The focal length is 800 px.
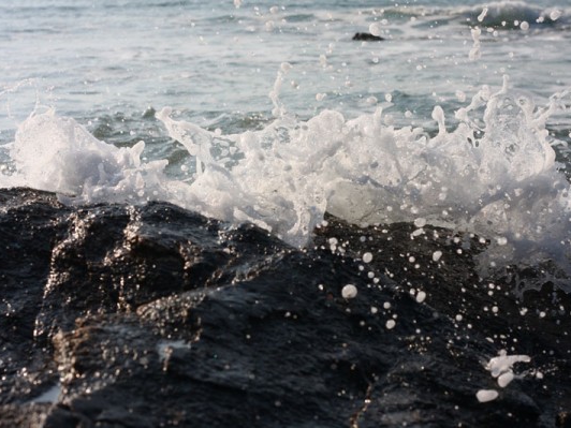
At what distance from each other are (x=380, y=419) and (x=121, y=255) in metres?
1.14

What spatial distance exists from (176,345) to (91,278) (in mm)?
657

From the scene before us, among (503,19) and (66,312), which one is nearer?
(66,312)

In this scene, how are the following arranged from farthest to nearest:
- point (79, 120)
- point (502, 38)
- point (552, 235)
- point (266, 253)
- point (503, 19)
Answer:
point (503, 19)
point (502, 38)
point (79, 120)
point (552, 235)
point (266, 253)

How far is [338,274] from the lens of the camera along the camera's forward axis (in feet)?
9.14

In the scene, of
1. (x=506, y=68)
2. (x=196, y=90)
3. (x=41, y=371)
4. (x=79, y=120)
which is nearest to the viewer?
(x=41, y=371)

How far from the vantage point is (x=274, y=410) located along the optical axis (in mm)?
2186

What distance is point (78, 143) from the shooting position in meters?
4.17

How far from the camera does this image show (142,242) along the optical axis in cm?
286

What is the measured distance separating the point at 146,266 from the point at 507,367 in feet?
4.09

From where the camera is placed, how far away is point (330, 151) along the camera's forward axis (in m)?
4.05

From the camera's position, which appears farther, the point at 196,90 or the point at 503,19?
the point at 503,19

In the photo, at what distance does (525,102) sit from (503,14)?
592 inches

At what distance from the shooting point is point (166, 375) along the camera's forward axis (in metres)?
2.18

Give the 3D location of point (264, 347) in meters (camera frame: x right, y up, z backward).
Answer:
(-0.06, -0.40, -2.38)

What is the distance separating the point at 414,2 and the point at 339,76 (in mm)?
11490

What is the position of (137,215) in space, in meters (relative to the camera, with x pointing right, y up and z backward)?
(-0.56, 0.00, -3.07)

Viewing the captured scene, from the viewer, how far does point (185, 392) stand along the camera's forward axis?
216 cm

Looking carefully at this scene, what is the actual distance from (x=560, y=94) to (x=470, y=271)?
53.0 inches

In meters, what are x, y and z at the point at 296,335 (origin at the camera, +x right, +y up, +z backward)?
(0.03, -0.37, -2.47)

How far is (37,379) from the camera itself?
7.61 feet

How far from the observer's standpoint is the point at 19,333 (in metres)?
2.62

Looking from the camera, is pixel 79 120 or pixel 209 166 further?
pixel 79 120
